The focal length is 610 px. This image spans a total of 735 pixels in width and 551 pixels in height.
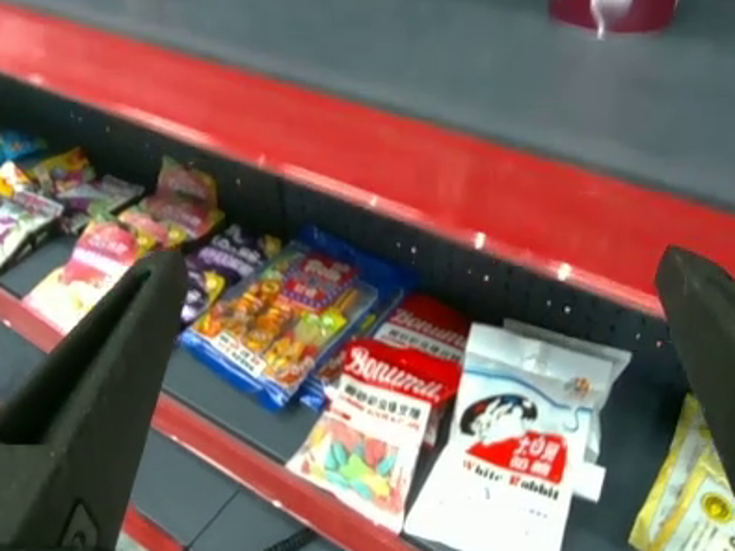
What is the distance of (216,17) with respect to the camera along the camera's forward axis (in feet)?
1.174

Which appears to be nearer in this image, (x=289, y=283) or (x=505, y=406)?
(x=505, y=406)

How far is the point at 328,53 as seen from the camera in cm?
31.6

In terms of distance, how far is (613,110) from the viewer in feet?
0.850

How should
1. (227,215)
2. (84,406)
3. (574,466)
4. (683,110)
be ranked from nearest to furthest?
(84,406) → (683,110) → (574,466) → (227,215)

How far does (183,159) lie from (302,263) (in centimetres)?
28.8

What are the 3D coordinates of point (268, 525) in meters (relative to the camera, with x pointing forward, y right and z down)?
(0.960, -0.154, 0.396)

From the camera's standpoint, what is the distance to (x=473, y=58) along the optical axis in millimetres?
308

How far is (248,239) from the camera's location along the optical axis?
84.2 cm

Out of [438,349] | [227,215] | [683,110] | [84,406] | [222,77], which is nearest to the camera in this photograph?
[84,406]

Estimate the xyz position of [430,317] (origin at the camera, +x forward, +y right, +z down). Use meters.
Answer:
(0.727, 0.076, 0.051)

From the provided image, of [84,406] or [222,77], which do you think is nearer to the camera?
[84,406]

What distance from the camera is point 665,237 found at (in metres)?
0.220

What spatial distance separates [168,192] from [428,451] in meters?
0.584

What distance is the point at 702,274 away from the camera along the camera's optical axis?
0.382 feet

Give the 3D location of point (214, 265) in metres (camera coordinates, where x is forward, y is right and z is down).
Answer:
(0.802, -0.198, -0.012)

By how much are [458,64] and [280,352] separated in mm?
436

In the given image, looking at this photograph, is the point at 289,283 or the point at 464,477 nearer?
the point at 464,477

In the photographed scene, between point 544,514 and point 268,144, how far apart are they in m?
0.408

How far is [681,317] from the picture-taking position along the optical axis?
4.71 inches

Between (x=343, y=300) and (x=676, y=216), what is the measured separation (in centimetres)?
52.6

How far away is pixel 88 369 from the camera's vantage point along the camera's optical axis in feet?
0.302

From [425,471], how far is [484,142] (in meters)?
0.411
